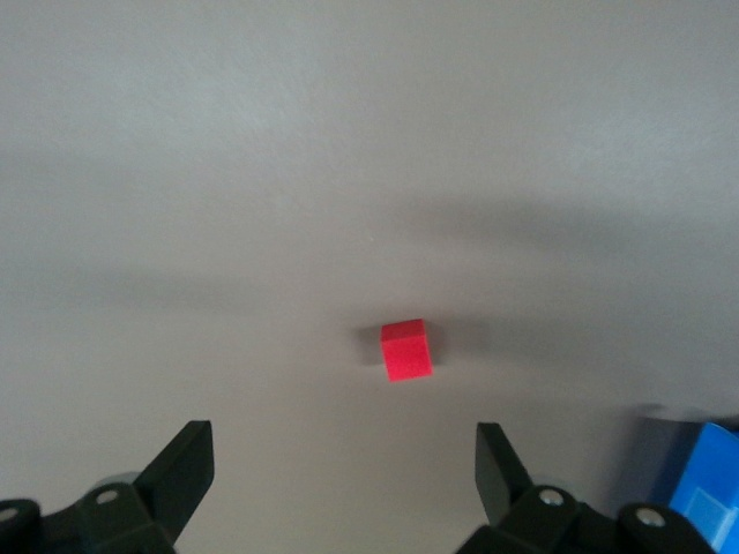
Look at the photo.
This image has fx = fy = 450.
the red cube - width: 33 mm
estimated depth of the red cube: 338 mm
